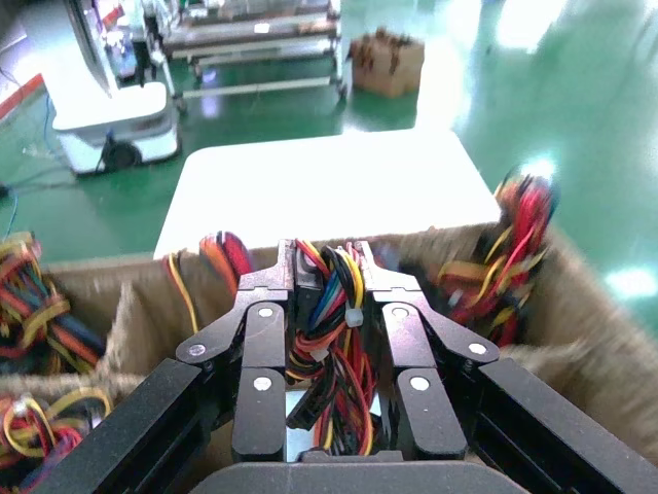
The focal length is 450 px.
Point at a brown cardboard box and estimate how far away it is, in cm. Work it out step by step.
Pixel: (385, 54)
Endpoints: (350, 51), (419, 73)
Size in the image = √((419 - 350)² + (73 - 51)²) = 72 px
Physical size ≈ 41.9 cm
Depth = focal length · physical size / size in the image = 450 · 41.9 / 72 = 261.9 cm
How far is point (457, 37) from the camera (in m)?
3.315
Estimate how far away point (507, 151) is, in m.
2.135
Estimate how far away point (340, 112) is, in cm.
258.2
